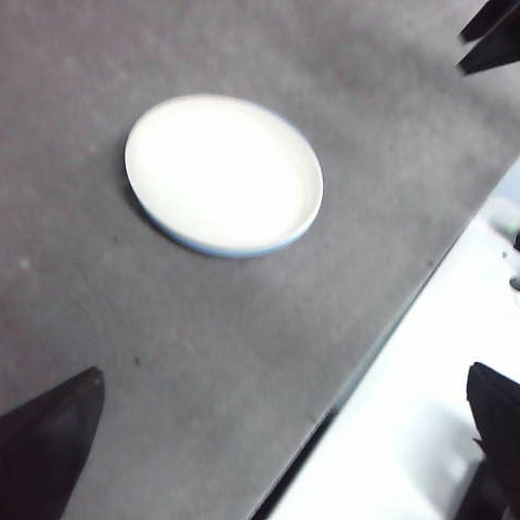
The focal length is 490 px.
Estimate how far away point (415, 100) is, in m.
0.664
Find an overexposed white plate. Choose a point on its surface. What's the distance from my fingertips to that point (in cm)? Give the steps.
Where the fingertips would meet: pixel (291, 378), depth ≈ 12.3 cm
Overexposed white plate: pixel (222, 174), depth ≈ 52.7 cm
Ahead = object depth - fingertip depth = 52.7 - 12.3 = 40.4 cm
Right of the fingertips ≈ -7.1 cm
Down from the fingertips ≈ -12.1 cm
Total distance = √(ahead² + right² + down²) = √(40.4² + (-7.1)² + (-12.1)²) = 42.8 cm
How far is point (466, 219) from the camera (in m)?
0.581
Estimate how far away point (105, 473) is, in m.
0.376
